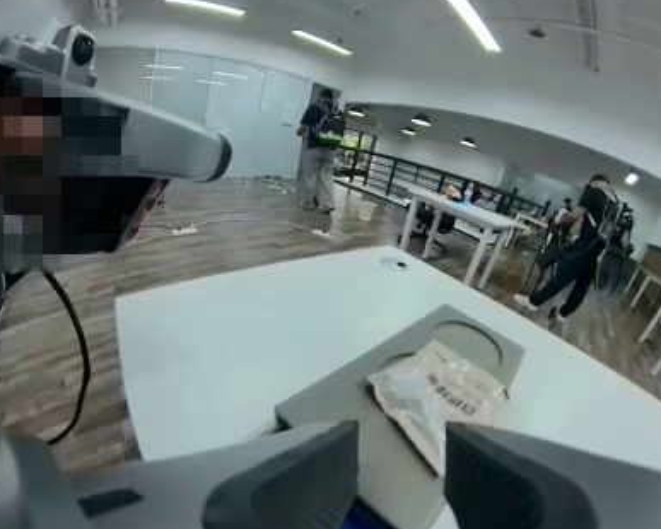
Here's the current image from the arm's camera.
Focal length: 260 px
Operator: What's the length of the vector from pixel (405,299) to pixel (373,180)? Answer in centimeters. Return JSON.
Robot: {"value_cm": 570.6}
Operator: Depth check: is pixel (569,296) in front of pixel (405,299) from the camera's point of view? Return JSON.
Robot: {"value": false}
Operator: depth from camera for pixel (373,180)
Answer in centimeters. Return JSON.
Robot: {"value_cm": 572.5}
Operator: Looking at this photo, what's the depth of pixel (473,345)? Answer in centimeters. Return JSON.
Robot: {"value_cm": 22.9}
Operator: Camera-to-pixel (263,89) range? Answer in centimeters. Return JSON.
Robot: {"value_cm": 482.2}
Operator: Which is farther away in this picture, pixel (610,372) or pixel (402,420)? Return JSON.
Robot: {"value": "pixel (610,372)"}
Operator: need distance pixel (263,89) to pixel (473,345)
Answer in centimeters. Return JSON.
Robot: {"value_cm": 600.4}
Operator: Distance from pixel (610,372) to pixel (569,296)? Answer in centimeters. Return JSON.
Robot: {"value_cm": 231.9}
